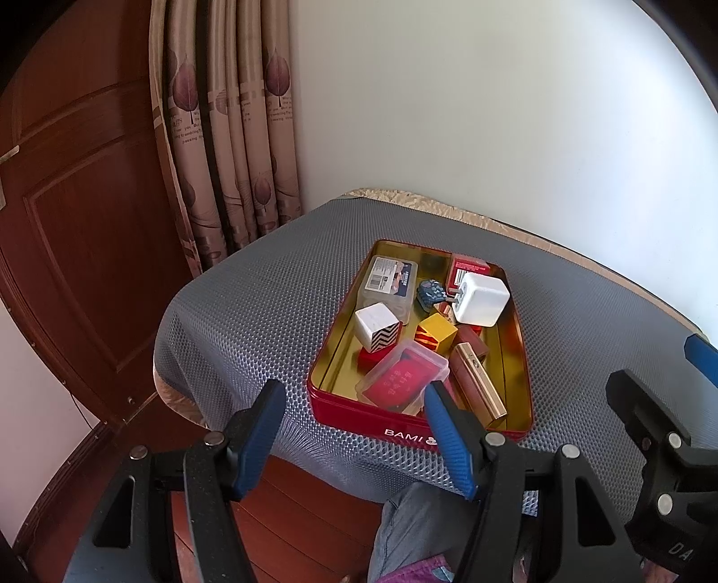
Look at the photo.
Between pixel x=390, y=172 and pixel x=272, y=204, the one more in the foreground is pixel x=390, y=172.
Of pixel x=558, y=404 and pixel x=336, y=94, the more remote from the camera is pixel x=336, y=94.
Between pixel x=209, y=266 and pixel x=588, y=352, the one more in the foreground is pixel x=588, y=352.
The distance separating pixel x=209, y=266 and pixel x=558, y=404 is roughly 32.7 in.
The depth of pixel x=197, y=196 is 22.8 in.
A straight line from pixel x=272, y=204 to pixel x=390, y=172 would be 14.9 in long.
